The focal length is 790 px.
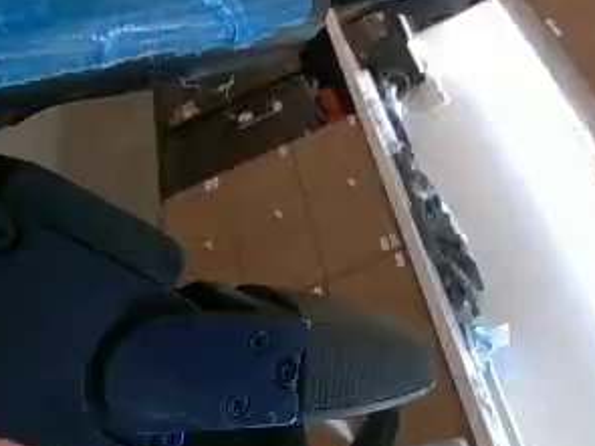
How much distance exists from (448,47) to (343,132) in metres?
0.830

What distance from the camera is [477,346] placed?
7.753ft

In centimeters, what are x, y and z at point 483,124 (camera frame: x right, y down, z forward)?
(70.9, -37.8, 298.5)

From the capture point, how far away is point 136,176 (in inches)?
115.76

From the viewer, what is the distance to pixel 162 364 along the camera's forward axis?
9.7 centimetres

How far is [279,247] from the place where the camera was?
2606 mm

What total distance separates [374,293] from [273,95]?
1.172 meters

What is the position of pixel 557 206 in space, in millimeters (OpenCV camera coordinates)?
(869, -55, 2609)

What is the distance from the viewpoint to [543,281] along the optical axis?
2.468 metres

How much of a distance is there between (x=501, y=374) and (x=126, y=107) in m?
1.771

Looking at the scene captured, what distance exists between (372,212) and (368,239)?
0.349 feet

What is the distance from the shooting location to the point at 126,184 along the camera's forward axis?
9.252ft

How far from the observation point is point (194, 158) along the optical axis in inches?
123.32

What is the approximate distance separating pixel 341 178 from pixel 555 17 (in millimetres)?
976

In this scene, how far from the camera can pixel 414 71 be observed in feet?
10.857

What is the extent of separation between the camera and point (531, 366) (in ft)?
7.616

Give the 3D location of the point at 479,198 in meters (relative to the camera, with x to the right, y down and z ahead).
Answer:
(0.642, -0.087, 2.774)

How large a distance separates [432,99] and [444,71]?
0.174 meters
